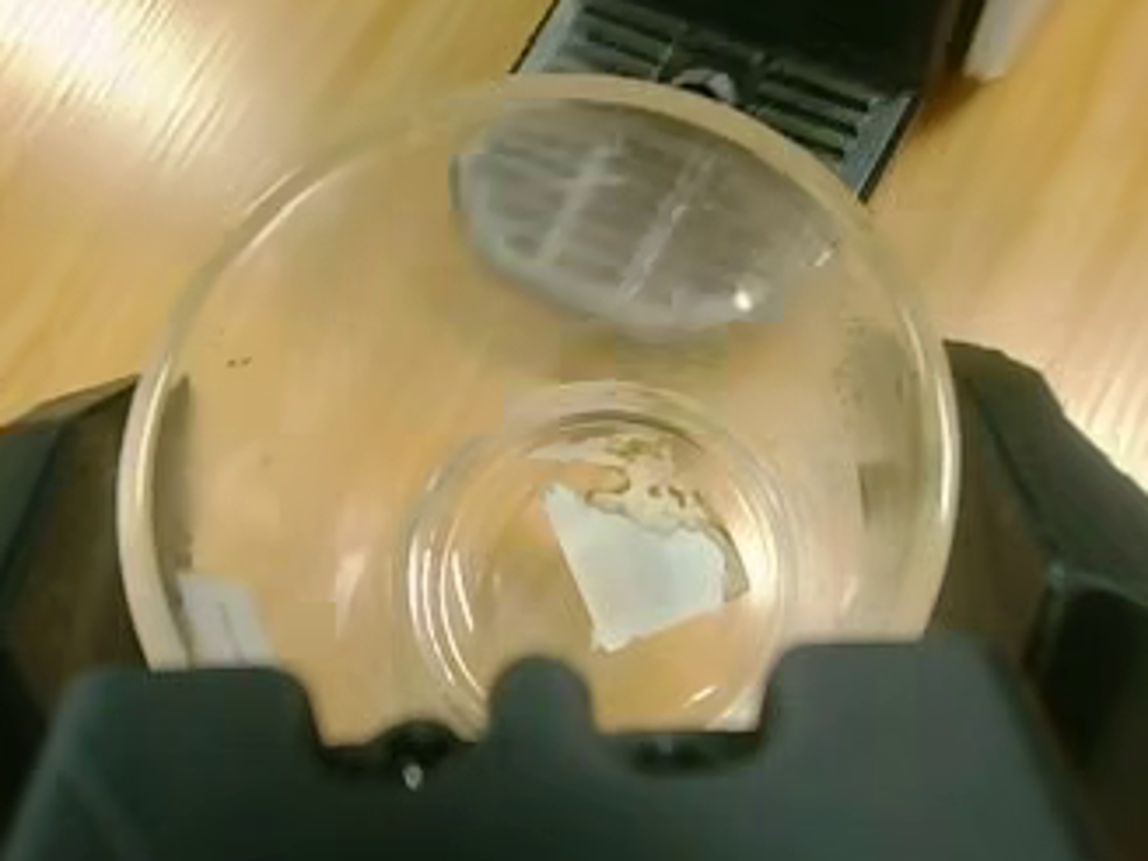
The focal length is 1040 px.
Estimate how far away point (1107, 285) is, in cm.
22.3
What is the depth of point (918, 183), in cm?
23.8
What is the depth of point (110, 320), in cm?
26.7
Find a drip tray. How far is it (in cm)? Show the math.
Location: (841, 117)
Edge pixels: (547, 18), (892, 145)
Size in pixels = √((892 - 547)² + (145 - 18)²) = 368 px
Real size ≈ 8.2 cm
Distance = focal length · real size / size in pixels = 1040 · 8.2 / 368 = 23.2 cm
